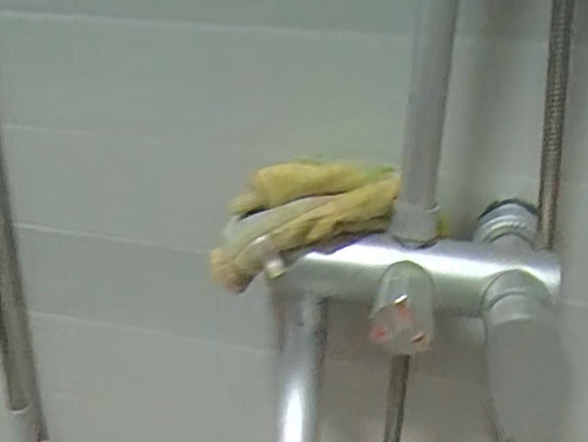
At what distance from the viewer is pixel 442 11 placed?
0.363 meters

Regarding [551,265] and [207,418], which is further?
[207,418]

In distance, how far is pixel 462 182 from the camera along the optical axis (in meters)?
0.501

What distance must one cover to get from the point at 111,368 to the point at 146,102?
312 millimetres

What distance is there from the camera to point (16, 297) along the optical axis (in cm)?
65.2

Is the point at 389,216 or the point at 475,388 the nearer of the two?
the point at 389,216

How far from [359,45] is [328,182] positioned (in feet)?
0.341

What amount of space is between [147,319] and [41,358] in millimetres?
136

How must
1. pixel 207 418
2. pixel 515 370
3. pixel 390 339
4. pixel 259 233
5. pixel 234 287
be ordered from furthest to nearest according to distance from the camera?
pixel 207 418 > pixel 515 370 > pixel 234 287 > pixel 259 233 > pixel 390 339

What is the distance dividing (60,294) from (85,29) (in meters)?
0.309

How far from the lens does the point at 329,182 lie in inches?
16.73

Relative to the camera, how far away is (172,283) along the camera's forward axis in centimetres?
61.7

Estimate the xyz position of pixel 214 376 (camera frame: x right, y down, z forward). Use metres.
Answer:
(-0.082, 0.160, 0.636)

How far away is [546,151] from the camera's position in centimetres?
42.6

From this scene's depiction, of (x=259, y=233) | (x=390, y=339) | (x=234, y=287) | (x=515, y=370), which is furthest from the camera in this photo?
(x=515, y=370)

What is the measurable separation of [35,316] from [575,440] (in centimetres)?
54.9

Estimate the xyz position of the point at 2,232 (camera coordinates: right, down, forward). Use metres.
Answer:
(-0.300, 0.012, 0.637)

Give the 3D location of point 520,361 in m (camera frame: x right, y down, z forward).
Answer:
(0.196, 0.122, 0.534)

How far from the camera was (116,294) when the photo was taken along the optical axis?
25.36 inches

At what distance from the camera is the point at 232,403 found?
630 mm

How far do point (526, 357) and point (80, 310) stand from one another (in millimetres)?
443

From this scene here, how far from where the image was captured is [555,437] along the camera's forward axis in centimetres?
56.6

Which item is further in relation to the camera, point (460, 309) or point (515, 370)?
point (515, 370)
